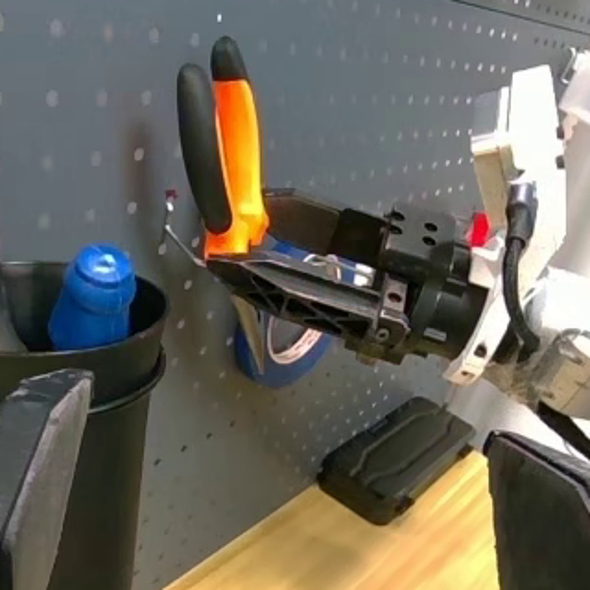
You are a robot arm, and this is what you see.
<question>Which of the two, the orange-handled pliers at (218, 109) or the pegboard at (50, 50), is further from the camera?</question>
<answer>The orange-handled pliers.</answer>
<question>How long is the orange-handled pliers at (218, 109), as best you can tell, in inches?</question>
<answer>3.4 inches.</answer>
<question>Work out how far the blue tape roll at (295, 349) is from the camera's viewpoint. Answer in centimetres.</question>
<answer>50.5 centimetres.</answer>
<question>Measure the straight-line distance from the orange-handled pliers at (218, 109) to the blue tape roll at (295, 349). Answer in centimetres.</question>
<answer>20.5 centimetres.</answer>
